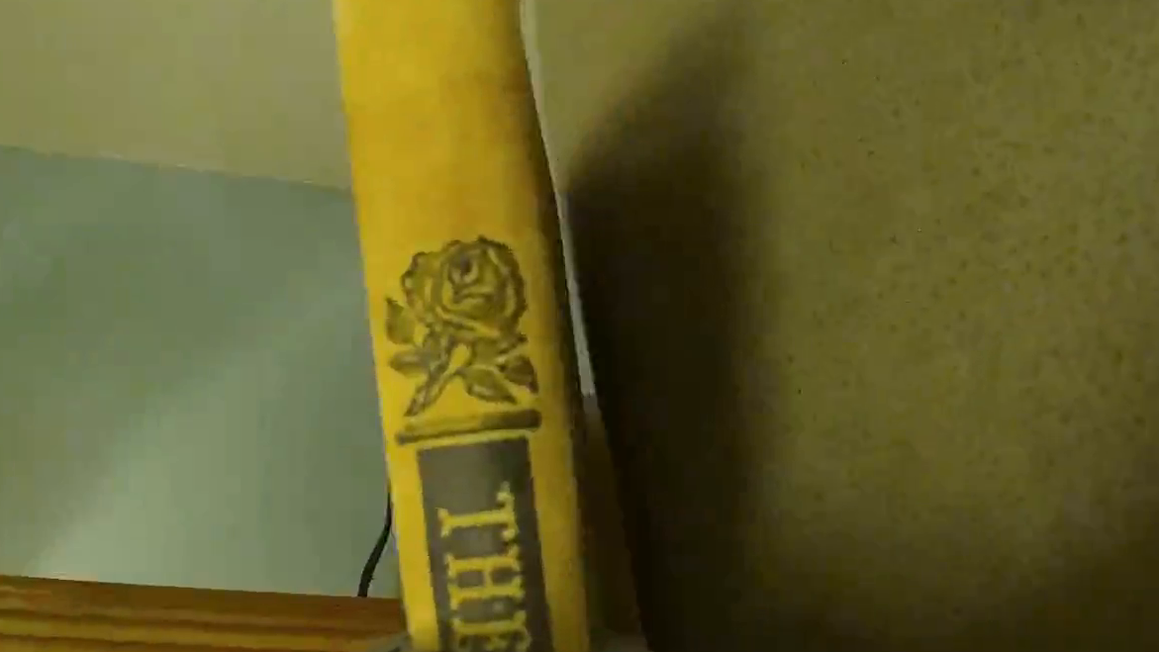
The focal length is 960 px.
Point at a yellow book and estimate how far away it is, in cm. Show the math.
Location: (452, 192)
Endpoints: (399, 553), (581, 531)
Size in pixels = √((581 - 399)² + (553 - 531)²) = 183 px
Physical size ≈ 2.4 cm
Depth = focal length × physical size / size in pixels = 960 × 2.4 / 183 = 12.6 cm
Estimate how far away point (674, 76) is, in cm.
19.0
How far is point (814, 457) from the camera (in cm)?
13.6
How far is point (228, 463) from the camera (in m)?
1.04
